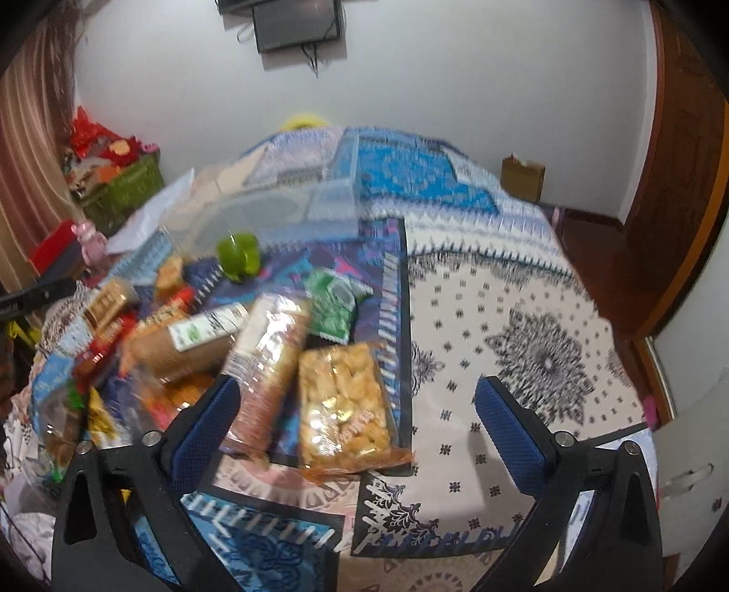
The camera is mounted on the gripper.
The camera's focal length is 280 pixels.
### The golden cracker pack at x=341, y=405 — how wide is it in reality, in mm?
~49 mm

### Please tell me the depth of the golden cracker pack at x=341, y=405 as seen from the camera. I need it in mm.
~144 mm

